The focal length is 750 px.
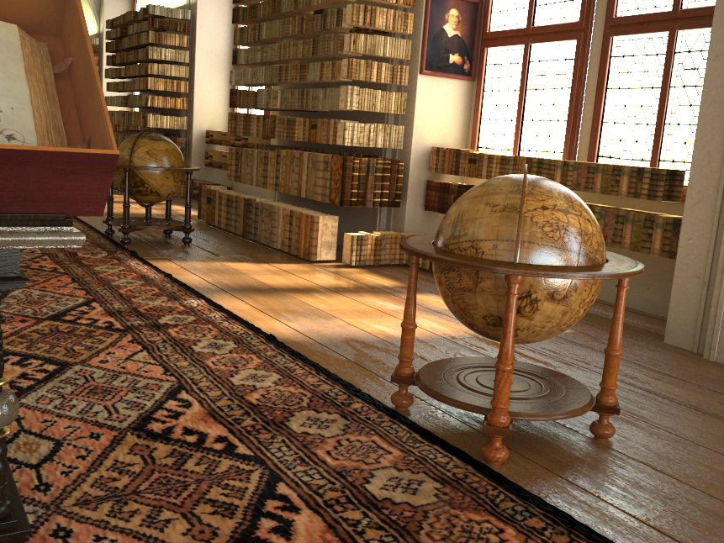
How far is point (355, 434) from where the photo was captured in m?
3.79

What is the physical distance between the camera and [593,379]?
5143mm

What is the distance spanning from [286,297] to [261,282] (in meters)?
0.64

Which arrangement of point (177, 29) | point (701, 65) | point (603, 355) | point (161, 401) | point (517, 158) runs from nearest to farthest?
point (161, 401) → point (603, 355) → point (701, 65) → point (517, 158) → point (177, 29)

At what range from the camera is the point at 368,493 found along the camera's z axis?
125 inches

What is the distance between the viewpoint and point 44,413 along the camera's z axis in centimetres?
377

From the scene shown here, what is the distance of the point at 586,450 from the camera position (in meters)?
3.91

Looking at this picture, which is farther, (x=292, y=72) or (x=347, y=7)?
(x=292, y=72)

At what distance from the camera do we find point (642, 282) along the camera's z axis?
7.57 m

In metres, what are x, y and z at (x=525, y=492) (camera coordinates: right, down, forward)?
(0.72, 0.98, 3.31)

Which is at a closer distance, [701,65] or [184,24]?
[701,65]

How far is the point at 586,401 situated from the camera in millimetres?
3938

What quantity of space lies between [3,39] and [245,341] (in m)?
3.38

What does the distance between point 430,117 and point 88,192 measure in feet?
24.8

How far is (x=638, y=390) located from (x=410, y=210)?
16.0 ft

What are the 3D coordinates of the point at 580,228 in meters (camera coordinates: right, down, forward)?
(1.07, -0.21, 3.67)

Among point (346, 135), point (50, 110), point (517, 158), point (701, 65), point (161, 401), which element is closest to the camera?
point (50, 110)

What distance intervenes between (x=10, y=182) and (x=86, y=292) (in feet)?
15.3

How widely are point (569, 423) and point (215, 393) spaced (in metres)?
2.03

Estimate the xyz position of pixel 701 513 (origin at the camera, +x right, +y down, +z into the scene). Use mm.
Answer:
(1496, 1065, 3303)

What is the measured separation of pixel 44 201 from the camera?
6.90ft

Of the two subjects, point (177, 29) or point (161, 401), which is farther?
point (177, 29)

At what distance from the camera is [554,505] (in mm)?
3265
